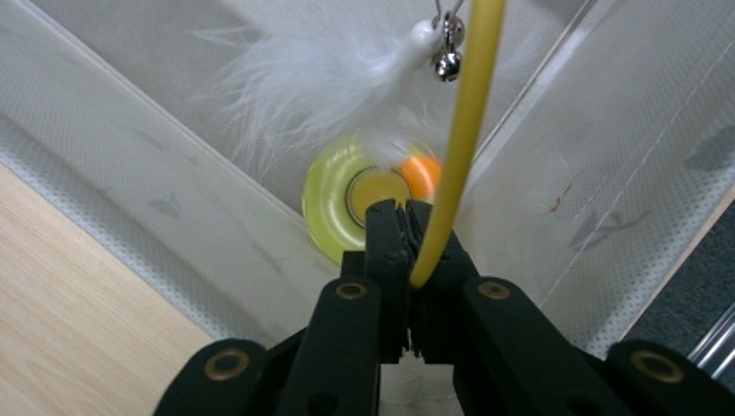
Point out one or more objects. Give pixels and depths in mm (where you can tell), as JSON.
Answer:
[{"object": "white feather tuft", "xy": [325, 73], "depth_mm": 263}, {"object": "thin yellow wand", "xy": [465, 122]}, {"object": "yellow ring toy", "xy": [335, 196]}]

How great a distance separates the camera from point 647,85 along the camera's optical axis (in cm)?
12.7

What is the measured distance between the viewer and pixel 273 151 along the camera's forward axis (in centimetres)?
26.8

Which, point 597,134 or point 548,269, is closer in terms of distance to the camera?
point 548,269

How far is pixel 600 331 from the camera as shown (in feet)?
0.254

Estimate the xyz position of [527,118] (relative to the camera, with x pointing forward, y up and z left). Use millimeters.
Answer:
(256, 62, -110)

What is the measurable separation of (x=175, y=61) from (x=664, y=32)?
28.4 cm

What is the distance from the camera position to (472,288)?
0.242 ft

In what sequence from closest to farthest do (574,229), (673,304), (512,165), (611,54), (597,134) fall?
(574,229) < (597,134) < (611,54) < (512,165) < (673,304)

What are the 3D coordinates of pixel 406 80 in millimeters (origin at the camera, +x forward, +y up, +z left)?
(260, 89, -28)

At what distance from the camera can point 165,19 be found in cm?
27.0

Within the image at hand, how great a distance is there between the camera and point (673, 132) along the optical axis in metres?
0.096

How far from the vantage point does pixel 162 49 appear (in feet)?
0.886

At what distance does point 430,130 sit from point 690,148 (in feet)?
0.600

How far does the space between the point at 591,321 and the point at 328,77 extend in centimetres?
22.9

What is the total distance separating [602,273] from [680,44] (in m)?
0.093

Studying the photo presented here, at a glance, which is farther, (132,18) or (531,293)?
(132,18)

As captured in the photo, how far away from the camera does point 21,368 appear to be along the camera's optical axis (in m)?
0.287
